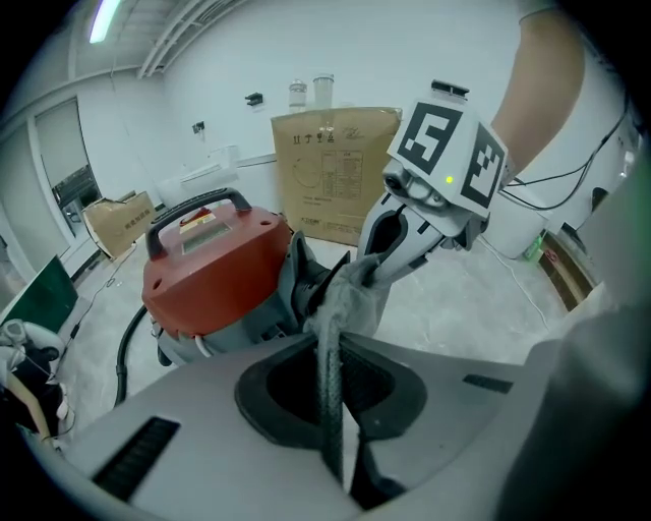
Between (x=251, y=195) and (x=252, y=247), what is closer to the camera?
(x=252, y=247)

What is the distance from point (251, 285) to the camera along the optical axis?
0.441 ft

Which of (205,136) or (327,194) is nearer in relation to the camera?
(327,194)

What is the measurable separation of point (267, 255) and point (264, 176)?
2.848 ft

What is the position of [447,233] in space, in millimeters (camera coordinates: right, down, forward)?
(100, -19, 104)

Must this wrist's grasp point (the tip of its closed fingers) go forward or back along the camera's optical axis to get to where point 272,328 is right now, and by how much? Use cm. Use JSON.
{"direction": "forward", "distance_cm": 5.7}

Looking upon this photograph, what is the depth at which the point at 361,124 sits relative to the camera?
1.463 ft

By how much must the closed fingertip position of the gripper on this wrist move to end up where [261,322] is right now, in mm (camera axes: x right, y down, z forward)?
(-76, 17, 43)

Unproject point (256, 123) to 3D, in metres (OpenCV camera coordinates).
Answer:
(-0.744, -1.486, 1.296)

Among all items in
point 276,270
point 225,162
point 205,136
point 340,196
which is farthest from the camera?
point 205,136

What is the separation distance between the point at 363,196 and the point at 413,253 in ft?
1.85

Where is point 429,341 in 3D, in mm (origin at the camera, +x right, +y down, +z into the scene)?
(360, 287, 423)

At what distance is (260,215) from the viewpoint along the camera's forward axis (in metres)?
0.18

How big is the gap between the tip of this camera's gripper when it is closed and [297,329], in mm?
88

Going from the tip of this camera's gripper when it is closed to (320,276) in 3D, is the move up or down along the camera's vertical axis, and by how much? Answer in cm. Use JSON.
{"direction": "up", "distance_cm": 3.5}

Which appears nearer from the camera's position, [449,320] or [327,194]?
[449,320]

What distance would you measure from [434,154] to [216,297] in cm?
20.6

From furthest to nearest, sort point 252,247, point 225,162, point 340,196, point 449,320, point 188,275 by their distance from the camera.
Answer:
point 225,162 → point 340,196 → point 449,320 → point 252,247 → point 188,275

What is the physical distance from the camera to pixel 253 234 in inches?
5.32

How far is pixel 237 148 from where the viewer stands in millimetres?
1420

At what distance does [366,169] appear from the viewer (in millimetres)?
543

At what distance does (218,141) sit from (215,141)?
0.08 meters

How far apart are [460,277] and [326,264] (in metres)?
0.67

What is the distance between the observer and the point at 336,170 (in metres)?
0.59

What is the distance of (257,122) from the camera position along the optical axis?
128.9 cm

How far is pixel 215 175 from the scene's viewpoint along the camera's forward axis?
4.182 feet

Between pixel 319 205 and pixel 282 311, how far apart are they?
65.4 cm
